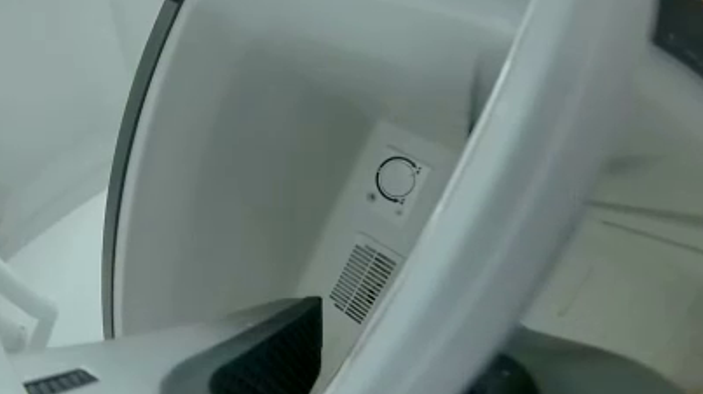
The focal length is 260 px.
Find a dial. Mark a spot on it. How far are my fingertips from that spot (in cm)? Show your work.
Where the fingertips would meet: pixel (335, 300), depth ≈ 10.7 cm
Dial: pixel (400, 182), depth ≈ 25.5 cm
Ahead = object depth - fingertip depth = 25.5 - 10.7 = 14.8 cm
Right of the fingertips ≈ 5.5 cm
Down from the fingertips ≈ -4.7 cm
Total distance = √(ahead² + right² + down²) = √(14.8² + 5.5² + (-4.7)²) = 16.5 cm
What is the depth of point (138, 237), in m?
0.107
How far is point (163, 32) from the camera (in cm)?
8.9
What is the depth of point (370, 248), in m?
0.270
